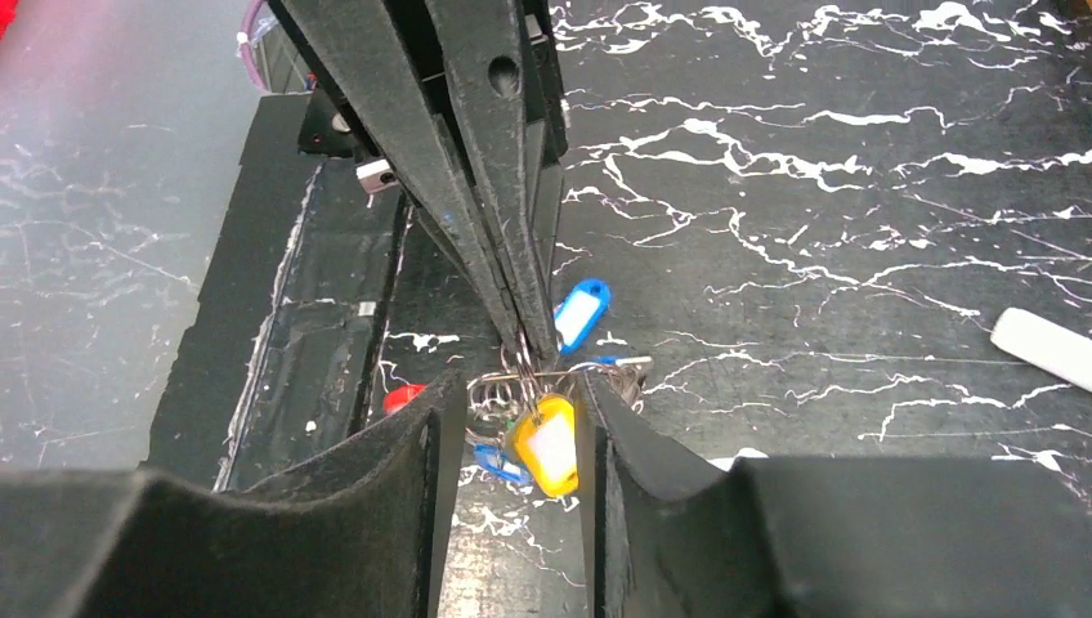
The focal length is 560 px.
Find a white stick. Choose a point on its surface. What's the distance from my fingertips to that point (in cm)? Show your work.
Where the fingertips would meet: pixel (517, 381), depth ≈ 14.9 cm
White stick: pixel (1044, 344), depth ≈ 27.6 cm
Ahead = object depth - fingertip depth = 27.6 - 14.9 = 12.7 cm
Right of the fingertips ≈ 25.7 cm
Down from the fingertips ≈ -0.3 cm
Total distance = √(ahead² + right² + down²) = √(12.7² + 25.7² + (-0.3)²) = 28.7 cm
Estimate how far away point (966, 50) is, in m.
0.366
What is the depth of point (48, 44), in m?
0.471
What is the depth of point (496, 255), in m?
0.156
